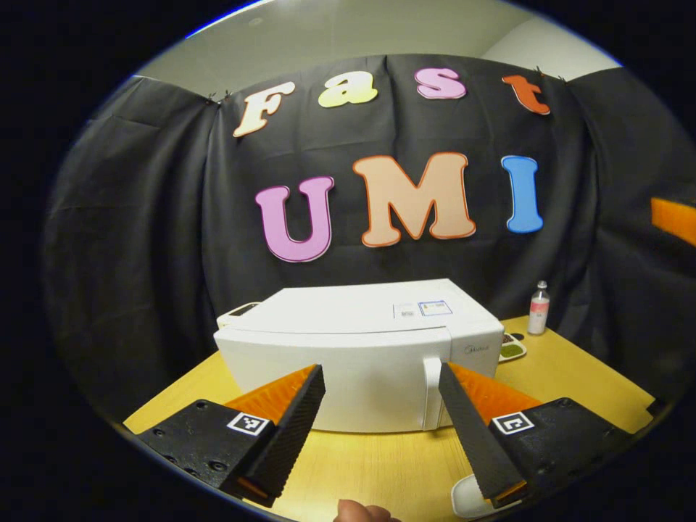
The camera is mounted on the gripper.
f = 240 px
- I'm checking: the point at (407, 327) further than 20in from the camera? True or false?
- false
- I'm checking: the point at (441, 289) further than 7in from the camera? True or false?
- true
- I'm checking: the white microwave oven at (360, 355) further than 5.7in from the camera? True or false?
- true
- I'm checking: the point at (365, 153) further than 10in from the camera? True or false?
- true
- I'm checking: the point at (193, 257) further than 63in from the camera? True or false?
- false
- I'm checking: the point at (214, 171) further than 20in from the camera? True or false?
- true
